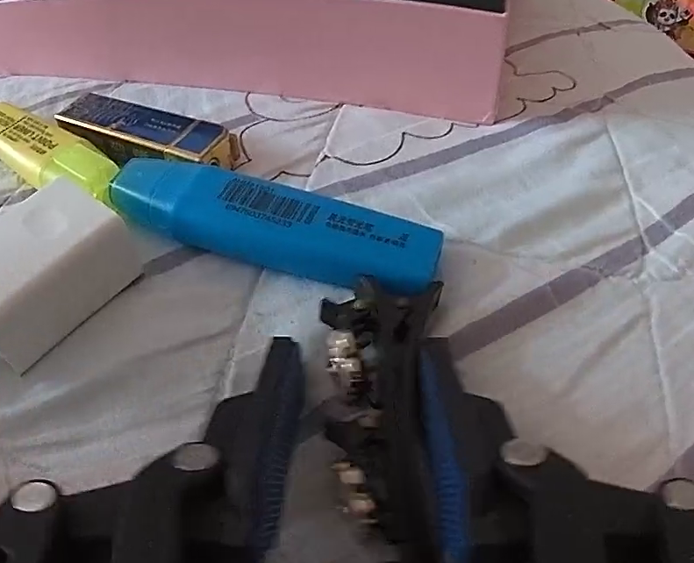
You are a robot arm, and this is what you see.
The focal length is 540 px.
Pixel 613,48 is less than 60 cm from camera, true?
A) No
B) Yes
B

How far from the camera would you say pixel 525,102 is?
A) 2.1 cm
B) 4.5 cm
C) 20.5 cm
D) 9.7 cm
C

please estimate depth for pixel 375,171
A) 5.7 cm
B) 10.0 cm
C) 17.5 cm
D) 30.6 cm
C

